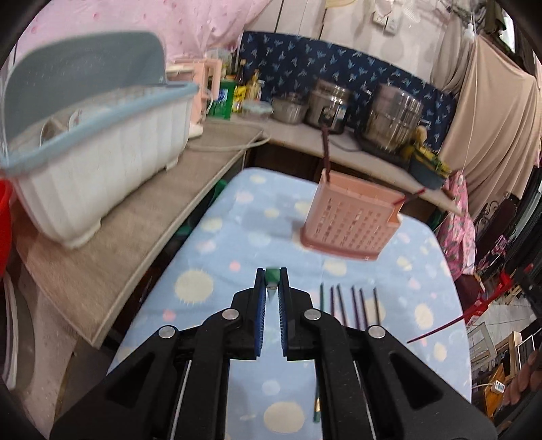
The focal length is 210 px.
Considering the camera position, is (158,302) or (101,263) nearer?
(101,263)

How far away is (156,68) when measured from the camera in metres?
0.345

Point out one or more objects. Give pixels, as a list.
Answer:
- green chopstick (272, 275)

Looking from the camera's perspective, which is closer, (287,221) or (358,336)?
(358,336)

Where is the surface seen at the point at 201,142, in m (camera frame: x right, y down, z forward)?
(-0.204, -0.225, 0.553)

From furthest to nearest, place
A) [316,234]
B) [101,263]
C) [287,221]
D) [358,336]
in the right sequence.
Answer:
[287,221], [316,234], [101,263], [358,336]

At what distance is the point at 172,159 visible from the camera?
411mm

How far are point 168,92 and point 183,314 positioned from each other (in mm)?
352

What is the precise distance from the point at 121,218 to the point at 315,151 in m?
0.679

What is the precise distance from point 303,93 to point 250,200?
1.008 meters

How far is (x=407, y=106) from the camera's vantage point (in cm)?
70.4

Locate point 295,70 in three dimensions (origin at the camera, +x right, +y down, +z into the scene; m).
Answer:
(0.144, -0.915, 1.034)

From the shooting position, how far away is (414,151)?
823mm

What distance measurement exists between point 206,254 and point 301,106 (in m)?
0.866

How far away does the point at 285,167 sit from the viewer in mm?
937

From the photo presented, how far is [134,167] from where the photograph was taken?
27.9 cm

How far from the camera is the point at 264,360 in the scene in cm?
24.0

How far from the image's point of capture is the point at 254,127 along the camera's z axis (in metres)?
0.739
